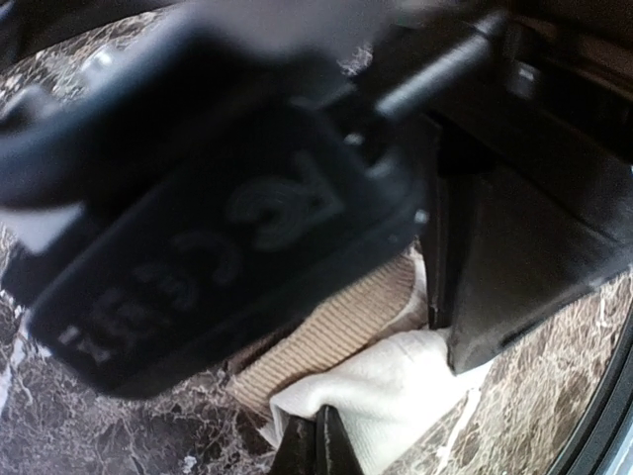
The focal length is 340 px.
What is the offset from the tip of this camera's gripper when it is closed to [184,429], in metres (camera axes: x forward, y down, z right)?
(0.010, 0.014, -0.045)

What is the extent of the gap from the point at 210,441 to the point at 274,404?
0.035 metres

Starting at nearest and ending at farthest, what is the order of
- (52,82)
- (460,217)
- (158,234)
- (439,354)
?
(158,234)
(460,217)
(439,354)
(52,82)

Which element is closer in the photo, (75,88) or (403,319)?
(403,319)

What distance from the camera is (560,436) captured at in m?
0.115

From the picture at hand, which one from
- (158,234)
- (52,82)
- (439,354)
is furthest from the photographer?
(52,82)

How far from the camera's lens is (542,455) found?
113mm

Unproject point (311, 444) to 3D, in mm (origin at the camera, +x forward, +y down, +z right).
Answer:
(69, 48, 1)

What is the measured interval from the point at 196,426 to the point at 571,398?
0.559 feet

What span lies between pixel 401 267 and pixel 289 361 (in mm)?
41

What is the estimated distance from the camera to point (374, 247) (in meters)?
0.030

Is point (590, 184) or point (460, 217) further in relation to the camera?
point (460, 217)

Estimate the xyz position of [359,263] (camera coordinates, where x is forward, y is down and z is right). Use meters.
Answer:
(0.030, 0.002, 0.005)

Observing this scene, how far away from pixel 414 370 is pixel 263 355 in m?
0.041

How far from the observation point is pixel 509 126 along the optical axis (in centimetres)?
3.6

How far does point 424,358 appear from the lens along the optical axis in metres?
0.083

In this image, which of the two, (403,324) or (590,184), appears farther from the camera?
(403,324)

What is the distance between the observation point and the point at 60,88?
119 mm

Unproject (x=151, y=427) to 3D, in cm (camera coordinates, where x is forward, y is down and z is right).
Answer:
(9.8, 6.6, -5.5)

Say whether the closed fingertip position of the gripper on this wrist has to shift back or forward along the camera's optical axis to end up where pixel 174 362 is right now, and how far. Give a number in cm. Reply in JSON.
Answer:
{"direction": "back", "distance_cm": 5.9}

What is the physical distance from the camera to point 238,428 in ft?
0.337

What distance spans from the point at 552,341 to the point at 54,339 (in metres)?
0.174

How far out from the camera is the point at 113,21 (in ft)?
0.425

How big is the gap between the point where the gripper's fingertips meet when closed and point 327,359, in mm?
19

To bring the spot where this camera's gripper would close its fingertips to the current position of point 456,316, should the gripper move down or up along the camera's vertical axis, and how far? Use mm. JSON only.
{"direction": "up", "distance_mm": 34}

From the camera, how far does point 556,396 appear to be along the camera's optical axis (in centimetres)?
11.9
